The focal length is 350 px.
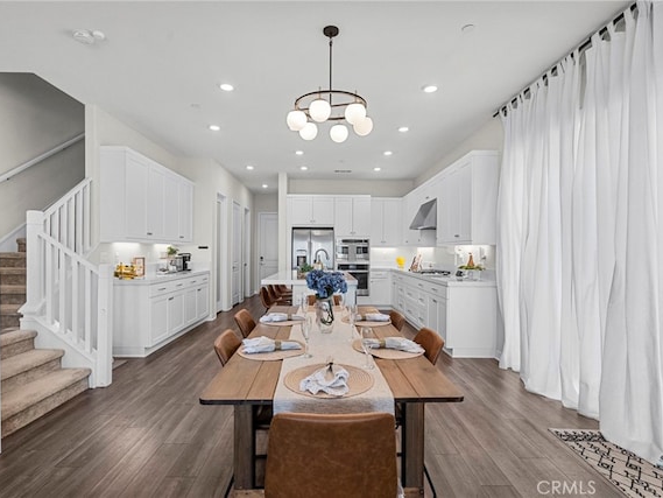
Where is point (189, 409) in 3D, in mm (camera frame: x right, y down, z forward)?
(-1162, 1311, 2862)

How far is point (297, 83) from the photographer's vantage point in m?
3.58

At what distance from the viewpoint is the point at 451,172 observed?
16.8ft

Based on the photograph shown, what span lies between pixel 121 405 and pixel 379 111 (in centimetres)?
405

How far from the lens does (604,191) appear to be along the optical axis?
2625mm

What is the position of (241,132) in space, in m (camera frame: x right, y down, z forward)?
(-1.29, -1.67, 5.05)

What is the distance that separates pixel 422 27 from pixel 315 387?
2.68 m

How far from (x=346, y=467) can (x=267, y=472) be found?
0.84 feet

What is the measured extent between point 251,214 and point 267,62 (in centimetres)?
726

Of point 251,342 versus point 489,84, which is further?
point 489,84

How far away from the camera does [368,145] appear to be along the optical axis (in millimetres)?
5761

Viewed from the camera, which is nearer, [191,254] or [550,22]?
[550,22]

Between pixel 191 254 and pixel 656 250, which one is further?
pixel 191 254

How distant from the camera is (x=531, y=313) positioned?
340 cm

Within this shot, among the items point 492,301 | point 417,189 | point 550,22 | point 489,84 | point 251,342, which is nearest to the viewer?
point 251,342

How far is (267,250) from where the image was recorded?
1055cm

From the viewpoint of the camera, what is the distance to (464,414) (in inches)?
112

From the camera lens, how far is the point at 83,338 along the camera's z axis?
3.71 meters

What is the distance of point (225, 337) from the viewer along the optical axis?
207cm

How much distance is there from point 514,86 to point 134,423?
4601 mm

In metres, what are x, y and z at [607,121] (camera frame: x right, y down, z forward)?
(2.01, -0.93, 2.63)

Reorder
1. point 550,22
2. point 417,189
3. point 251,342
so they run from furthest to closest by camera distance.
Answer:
point 417,189, point 550,22, point 251,342

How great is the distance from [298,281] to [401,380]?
299 cm
